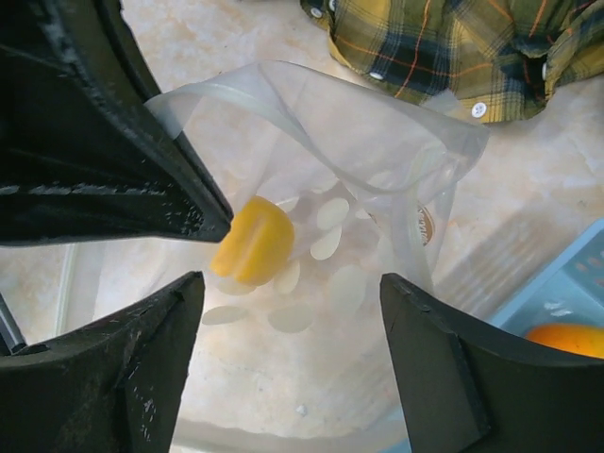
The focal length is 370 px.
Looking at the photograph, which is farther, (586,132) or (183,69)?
(183,69)

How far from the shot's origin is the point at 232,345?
0.31m

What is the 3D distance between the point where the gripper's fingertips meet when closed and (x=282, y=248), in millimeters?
96

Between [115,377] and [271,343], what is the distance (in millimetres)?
237

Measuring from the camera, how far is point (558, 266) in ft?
0.67

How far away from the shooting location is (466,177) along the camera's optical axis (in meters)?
0.31

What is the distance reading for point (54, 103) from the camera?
3.47 inches

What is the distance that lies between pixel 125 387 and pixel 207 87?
78 millimetres

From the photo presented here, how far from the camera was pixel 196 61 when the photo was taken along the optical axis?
40.2cm

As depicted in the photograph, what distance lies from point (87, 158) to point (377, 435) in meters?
0.27

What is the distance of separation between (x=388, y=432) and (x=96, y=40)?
0.953ft

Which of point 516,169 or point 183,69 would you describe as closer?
point 516,169

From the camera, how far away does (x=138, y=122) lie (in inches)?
3.77

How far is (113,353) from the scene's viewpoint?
0.248ft

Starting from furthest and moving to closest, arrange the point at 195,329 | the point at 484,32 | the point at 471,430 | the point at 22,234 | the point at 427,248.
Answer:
the point at 484,32 → the point at 427,248 → the point at 195,329 → the point at 22,234 → the point at 471,430

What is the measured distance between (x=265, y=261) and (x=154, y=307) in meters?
0.14

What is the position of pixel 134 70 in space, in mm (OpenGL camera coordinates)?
(-46, 44, -101)

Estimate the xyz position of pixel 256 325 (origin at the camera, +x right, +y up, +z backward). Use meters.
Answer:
(-0.038, -0.080, -0.311)

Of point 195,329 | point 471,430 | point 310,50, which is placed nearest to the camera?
point 471,430

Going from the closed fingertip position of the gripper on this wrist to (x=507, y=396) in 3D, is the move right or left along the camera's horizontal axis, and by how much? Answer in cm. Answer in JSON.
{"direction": "right", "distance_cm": 3.8}

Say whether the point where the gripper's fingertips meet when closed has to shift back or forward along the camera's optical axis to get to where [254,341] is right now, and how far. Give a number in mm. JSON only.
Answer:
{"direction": "forward", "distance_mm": 159}

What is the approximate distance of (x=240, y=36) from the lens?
401mm

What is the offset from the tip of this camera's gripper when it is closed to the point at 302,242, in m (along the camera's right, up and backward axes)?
(0.004, 0.009, -0.173)

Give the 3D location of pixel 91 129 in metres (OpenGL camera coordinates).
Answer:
(-0.056, 0.026, -0.097)

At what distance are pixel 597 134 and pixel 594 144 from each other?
0.01 metres

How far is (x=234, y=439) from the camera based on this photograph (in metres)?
0.29

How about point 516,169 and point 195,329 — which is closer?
point 195,329
